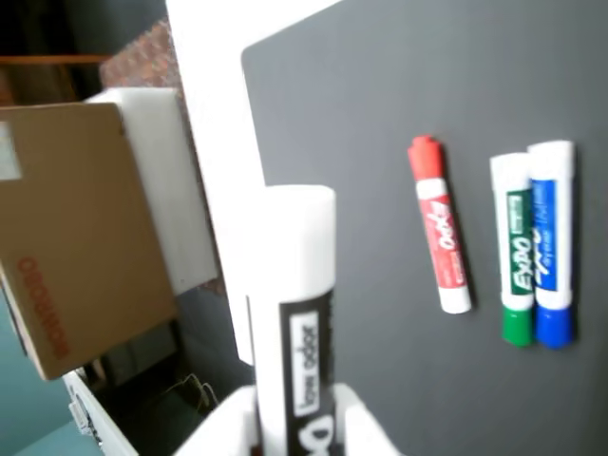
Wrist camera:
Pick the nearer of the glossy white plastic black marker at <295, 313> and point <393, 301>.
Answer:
The glossy white plastic black marker at <295, 313>
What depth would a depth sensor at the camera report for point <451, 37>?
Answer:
7.9 inches
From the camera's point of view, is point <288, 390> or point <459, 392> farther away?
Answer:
Point <459, 392>
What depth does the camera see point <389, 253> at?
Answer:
10.7 inches
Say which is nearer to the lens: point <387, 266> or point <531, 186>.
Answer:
Point <531, 186>
